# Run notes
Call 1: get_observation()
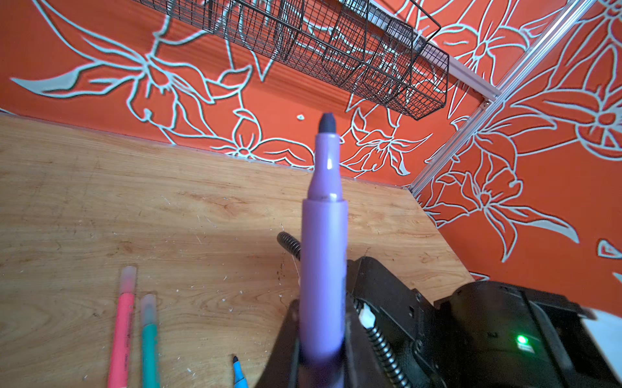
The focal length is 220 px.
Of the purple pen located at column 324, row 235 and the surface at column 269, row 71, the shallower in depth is the purple pen located at column 324, row 235.
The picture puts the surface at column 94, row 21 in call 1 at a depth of 14.1 inches.
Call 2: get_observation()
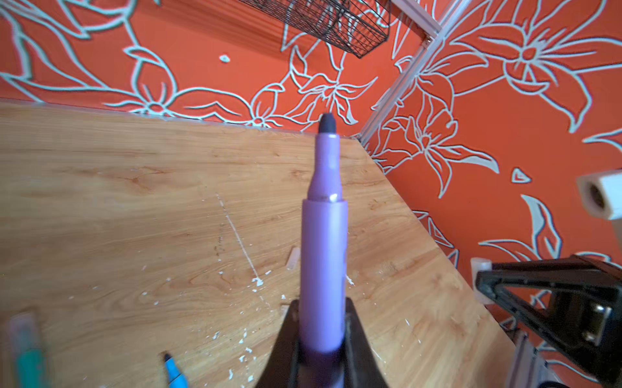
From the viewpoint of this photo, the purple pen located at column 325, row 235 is 2.5 inches away.
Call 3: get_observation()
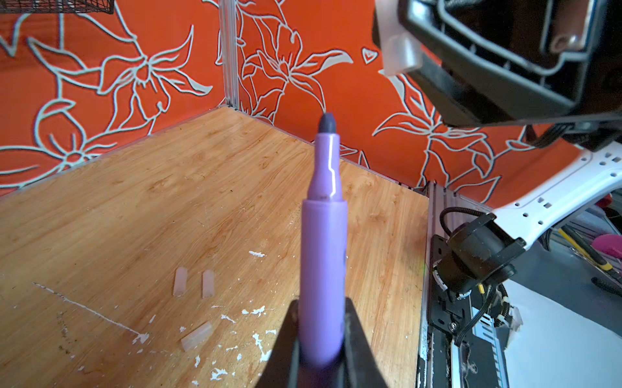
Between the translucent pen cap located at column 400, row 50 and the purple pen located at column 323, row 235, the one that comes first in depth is the purple pen.
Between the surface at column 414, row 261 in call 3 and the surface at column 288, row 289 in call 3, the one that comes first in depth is the surface at column 288, row 289 in call 3.
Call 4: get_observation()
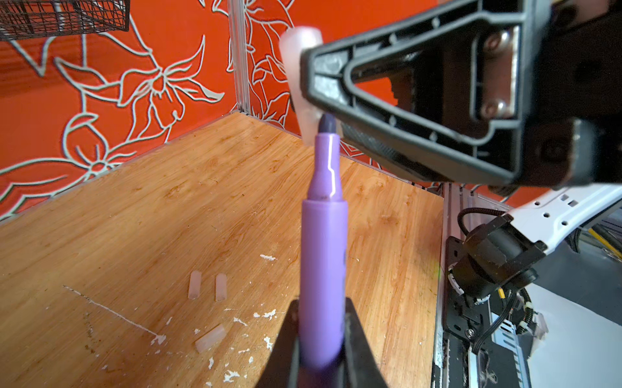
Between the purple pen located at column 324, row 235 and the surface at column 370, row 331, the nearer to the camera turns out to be the purple pen located at column 324, row 235.
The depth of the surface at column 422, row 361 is 12.3 inches.
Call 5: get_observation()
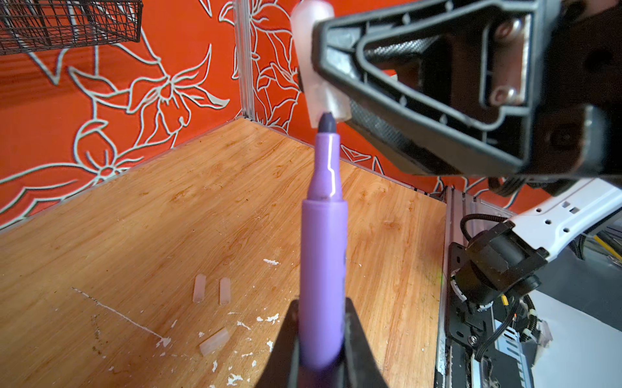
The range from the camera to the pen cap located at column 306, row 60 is 3.0 inches.
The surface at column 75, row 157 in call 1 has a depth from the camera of 14.9 inches.
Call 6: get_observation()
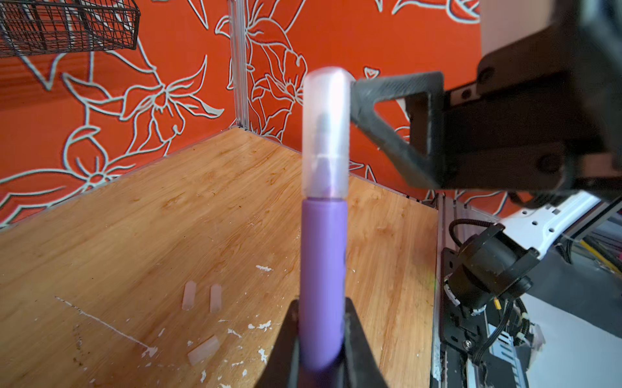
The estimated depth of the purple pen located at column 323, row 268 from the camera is 2.5 inches.
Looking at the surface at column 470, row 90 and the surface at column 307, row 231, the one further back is the surface at column 470, row 90.
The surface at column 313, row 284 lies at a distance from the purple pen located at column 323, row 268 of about 0.2 inches.
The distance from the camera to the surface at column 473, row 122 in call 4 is 3.1 inches.
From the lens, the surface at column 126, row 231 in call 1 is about 13.2 inches away.
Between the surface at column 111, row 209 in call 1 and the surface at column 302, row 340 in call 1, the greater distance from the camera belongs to the surface at column 111, row 209 in call 1.
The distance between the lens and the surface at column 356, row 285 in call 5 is 15.3 inches.
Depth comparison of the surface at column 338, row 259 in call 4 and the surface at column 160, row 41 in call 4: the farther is the surface at column 160, row 41 in call 4.
